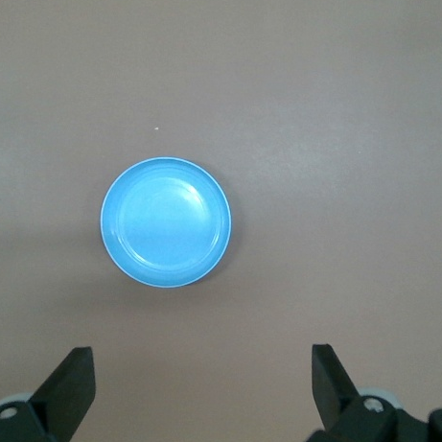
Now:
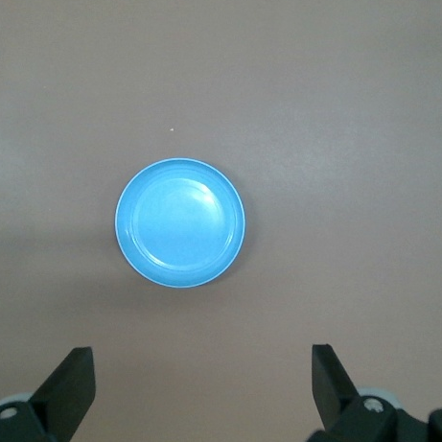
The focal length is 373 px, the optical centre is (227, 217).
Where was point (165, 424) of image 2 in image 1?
[155, 424]
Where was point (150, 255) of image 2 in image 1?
[136, 255]
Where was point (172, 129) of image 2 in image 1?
[156, 128]
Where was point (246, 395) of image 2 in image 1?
[236, 394]
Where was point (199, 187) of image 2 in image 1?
[185, 186]
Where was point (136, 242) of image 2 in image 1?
[122, 242]
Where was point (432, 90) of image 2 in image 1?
[419, 85]
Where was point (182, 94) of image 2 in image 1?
[166, 92]
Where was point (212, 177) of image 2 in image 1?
[197, 176]
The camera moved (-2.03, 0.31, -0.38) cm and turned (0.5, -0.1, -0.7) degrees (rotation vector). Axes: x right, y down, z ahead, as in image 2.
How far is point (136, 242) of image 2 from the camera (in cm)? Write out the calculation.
Same point in image 1: (122, 242)
Lens distortion: small
With the camera's turn undone = (122, 242) rotated by (-0.5, 0.1, 0.7) degrees = (122, 244)
Shift in x = 122 − 136 = -14 px
Pixels from centre = 122 − 227 = -105 px
Depth = (focal length × move right − pixels from centre × move ahead) ÷ shift = (373 × (-2.03) − (-105) × (-0.38)) ÷ (-14) = (-757.19 − 39.9) ÷ (-14) = -797.09 ÷ (-14) = 56.9 cm
